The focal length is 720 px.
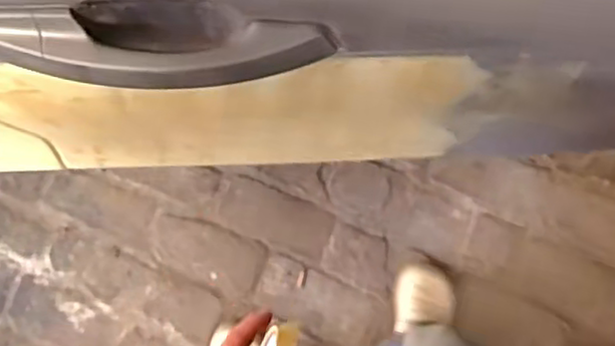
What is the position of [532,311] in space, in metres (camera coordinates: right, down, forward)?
(0.431, 0.272, 1.510)

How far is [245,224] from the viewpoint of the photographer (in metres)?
1.46

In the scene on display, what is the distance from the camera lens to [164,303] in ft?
4.69

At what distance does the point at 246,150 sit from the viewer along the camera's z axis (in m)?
0.83

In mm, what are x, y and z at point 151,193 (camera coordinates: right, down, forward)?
(-321, 43, 1428)

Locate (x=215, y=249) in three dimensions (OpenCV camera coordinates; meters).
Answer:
(-0.191, 0.156, 1.454)

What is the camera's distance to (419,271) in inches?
55.89

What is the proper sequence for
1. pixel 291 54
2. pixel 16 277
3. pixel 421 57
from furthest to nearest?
pixel 16 277 → pixel 421 57 → pixel 291 54

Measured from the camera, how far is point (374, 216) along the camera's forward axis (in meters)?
1.45

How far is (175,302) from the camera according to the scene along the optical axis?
4.705ft

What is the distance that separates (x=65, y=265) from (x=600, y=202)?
106.4 centimetres

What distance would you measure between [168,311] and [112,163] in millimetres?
640

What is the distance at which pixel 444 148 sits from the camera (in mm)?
884

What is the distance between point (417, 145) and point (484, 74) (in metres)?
0.28

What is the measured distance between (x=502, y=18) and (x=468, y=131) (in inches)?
13.84

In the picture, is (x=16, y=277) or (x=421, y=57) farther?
(x=16, y=277)

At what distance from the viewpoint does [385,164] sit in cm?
145.7

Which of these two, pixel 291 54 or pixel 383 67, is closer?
pixel 291 54

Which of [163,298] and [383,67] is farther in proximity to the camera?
[163,298]

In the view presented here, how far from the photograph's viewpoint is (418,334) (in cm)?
103.2

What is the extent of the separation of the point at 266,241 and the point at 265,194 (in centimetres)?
9.5

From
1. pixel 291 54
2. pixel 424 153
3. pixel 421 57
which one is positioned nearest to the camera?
pixel 291 54

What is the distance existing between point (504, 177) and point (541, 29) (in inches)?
38.38
